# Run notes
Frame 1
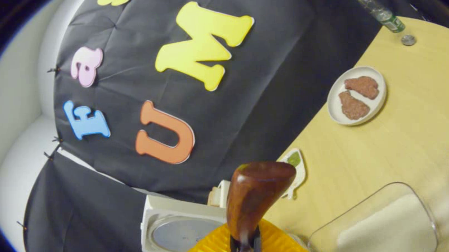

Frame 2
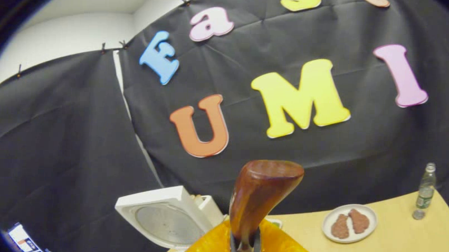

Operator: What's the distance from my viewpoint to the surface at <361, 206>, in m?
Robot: 0.449
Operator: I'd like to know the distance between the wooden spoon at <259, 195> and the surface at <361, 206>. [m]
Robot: 0.668
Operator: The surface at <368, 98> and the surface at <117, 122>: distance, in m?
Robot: 1.203
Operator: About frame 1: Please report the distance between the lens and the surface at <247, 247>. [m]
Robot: 0.095
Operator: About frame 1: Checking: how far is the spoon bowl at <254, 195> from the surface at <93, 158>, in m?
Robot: 1.040
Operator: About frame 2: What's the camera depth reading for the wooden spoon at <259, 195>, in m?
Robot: 0.082
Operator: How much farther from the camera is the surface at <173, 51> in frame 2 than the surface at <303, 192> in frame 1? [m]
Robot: 0.400
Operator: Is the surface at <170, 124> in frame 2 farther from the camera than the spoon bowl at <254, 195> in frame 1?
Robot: yes
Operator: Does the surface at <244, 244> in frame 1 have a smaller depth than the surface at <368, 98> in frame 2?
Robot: yes
